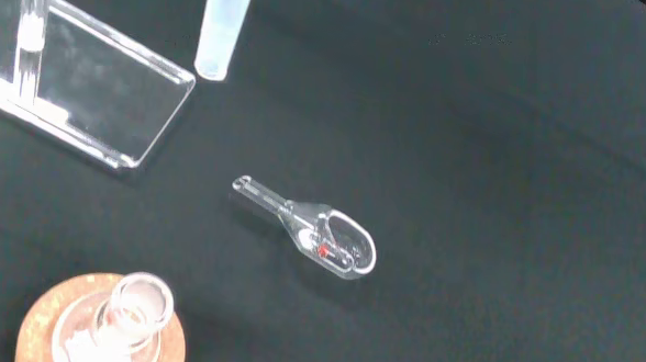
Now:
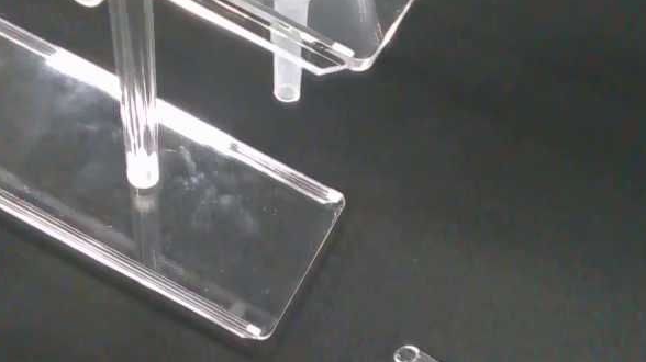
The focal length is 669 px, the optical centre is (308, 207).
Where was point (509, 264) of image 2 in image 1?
[317, 138]
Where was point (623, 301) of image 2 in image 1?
[394, 168]
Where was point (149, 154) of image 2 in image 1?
[40, 18]
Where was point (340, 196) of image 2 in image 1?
[191, 77]
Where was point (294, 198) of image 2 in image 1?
[156, 74]
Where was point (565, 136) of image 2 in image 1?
[361, 60]
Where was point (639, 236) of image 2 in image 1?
[408, 130]
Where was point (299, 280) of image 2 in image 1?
[159, 130]
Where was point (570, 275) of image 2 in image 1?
[359, 149]
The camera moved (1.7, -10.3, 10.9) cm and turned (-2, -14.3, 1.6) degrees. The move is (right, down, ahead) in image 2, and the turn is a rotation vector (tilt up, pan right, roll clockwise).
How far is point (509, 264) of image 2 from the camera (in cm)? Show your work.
In image 1: (317, 138)
Lens distortion: small
With the camera's turn undone = (317, 138) rotated by (2, 14.3, -1.6) degrees = (486, 109)
Shift in y = 109 − 264 = -155 px
Pixels from centre = 109 − 207 = -98 px
Depth = (focal length × move down − pixels from centre × move ahead) / shift = (669 × (-10.3) − (-98) × 10.9) / (-155) = (-6890.7 − (-1068.2)) / (-155) = -5822.5 / (-155) = 37.6 cm
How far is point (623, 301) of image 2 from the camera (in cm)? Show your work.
In image 1: (394, 168)
Lens distortion: small
With the camera's turn undone = (394, 168) rotated by (2, 14.3, -1.6) degrees = (572, 136)
Shift in y = 136 − 301 = -165 px
Pixels from centre = 136 − 207 = -71 px
Depth = (focal length × move down − pixels from centre × move ahead) / shift = (669 × (-10.3) − (-71) × 10.9) / (-165) = (-6890.7 − (-773.9)) / (-165) = -6116.8 / (-165) = 37.1 cm
